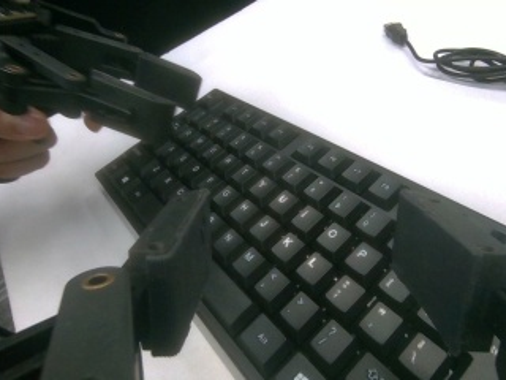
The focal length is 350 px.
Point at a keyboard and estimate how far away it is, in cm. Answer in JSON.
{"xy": [310, 312], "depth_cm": 15.0}
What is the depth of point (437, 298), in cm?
8.0
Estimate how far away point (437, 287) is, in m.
0.080
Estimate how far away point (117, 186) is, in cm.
25.2
